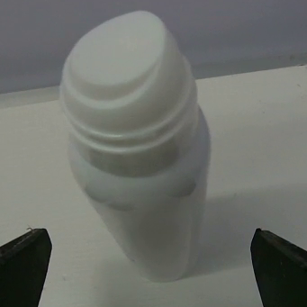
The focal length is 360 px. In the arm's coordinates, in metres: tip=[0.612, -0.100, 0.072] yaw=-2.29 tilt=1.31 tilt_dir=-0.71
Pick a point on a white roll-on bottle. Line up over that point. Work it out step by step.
White roll-on bottle: at (142, 171)
Spot straight below the gripper: (148, 237)
Gap right in the picture ~ 0.004 m
Gap up in the picture ~ -0.003 m
Picture right, in the arm's axes = (cos(yaw), sin(yaw)) = (cos(-2.29), sin(-2.29)) = (-0.659, -0.752)
Picture up, in the arm's axes = (-sin(yaw), cos(yaw)) = (0.752, -0.659)
Move = gap right * picture right + gap up * picture up = 0.004 * (-0.659, -0.752) + (-0.003) * (0.752, -0.659) = (-0.005, -0.001) m
Target = tip + move = (0.612, -0.100) + (-0.005, -0.001) = (0.607, -0.101) m
Distance to move = sqrt((-0.005)**2 + (-0.001)**2) = 0.005 m
Lined up already (within 0.02 m)? 0.005 < 0.02, so yes
